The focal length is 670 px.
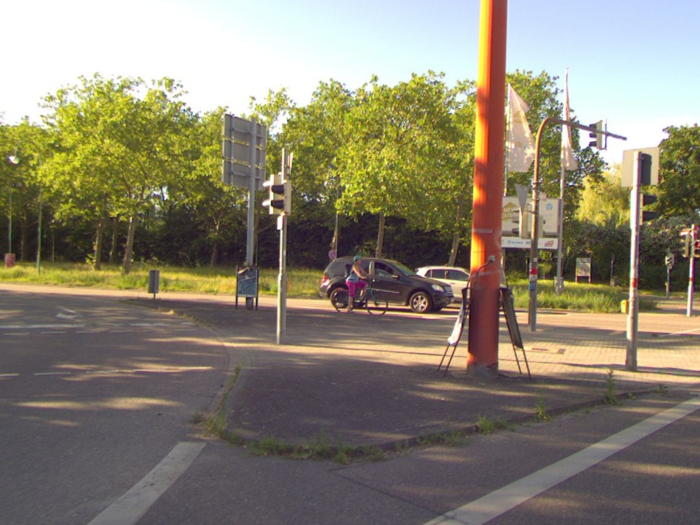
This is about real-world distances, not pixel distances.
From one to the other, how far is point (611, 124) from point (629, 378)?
1358 cm

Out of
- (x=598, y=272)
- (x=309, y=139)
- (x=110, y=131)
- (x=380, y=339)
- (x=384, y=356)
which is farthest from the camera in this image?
(x=598, y=272)

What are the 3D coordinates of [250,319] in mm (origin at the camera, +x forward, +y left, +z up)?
(16078, 2436, -1320)

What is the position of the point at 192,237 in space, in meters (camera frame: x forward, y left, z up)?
(73.56, 17.49, 2.67)

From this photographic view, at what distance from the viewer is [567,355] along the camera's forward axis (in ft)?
40.1

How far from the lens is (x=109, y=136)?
36.0m

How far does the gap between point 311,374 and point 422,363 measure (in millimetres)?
2446

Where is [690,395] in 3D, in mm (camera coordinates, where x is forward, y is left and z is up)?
(8815, -4309, -1632)

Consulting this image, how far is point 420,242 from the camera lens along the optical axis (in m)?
61.8

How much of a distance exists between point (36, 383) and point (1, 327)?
6.68 metres

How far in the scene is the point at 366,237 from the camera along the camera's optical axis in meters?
65.2

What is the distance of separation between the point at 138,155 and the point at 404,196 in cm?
1625

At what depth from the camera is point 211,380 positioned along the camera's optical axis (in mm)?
8441

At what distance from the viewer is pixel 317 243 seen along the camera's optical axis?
66600mm

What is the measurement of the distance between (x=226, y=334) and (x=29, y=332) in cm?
394

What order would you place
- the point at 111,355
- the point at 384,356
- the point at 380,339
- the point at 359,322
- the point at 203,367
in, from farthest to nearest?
the point at 359,322, the point at 380,339, the point at 384,356, the point at 111,355, the point at 203,367

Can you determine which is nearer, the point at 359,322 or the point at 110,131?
the point at 359,322

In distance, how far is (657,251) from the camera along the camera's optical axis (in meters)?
56.9

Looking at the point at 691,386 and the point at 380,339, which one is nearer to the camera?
the point at 691,386

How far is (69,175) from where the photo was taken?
3283 centimetres

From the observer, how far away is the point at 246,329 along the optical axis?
14239 millimetres

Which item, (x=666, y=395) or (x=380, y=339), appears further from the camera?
(x=380, y=339)

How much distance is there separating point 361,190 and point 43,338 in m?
19.7
